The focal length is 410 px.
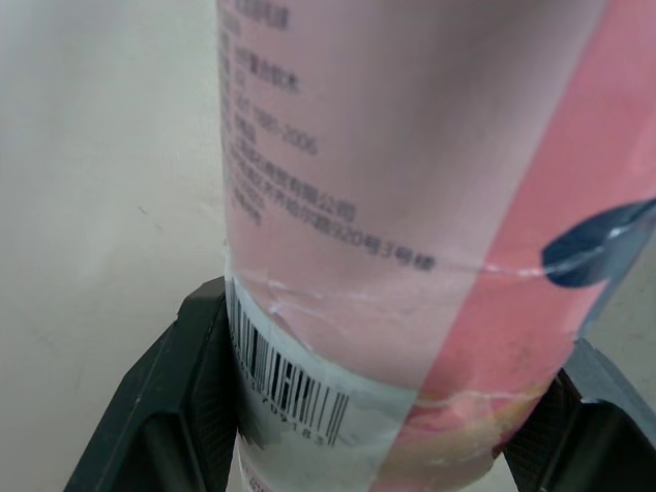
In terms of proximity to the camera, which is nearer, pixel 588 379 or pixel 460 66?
pixel 460 66

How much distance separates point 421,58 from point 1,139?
139 mm

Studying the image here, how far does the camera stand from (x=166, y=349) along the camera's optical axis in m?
0.065

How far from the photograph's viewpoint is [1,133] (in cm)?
12.5

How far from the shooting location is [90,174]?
12.4 centimetres

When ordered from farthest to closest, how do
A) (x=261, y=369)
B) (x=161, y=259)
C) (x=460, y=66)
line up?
(x=161, y=259) > (x=261, y=369) > (x=460, y=66)

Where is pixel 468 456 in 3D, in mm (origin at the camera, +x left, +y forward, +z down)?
(-22, 63, 33)

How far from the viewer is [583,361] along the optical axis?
64 mm

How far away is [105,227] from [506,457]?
0.384 ft

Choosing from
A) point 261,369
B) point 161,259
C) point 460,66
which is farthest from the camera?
point 161,259

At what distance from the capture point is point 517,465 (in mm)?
71

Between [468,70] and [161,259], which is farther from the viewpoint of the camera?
[161,259]

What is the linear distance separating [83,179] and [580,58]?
13.0cm

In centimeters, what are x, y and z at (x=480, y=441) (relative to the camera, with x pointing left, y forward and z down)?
(-2.3, 6.1, 3.0)

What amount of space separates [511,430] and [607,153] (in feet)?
0.149

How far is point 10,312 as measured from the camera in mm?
107

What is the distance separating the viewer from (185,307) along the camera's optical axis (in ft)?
0.236

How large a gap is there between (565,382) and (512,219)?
0.031 metres

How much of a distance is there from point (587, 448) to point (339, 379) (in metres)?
0.040

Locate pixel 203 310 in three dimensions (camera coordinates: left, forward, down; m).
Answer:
(0.022, 0.071, 0.011)

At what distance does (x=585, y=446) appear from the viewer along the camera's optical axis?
2.40 inches

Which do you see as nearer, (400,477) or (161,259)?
(400,477)

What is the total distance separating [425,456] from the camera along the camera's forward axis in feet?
0.197
